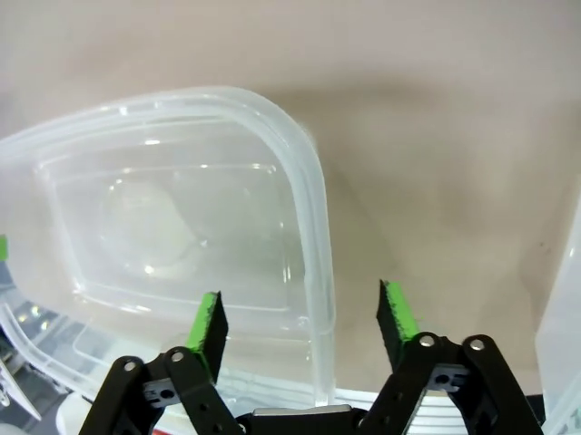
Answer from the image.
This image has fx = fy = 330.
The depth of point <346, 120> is 17.1 cm.
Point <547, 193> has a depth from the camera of 15.1 cm.
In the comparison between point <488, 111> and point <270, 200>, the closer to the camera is point <488, 111>.
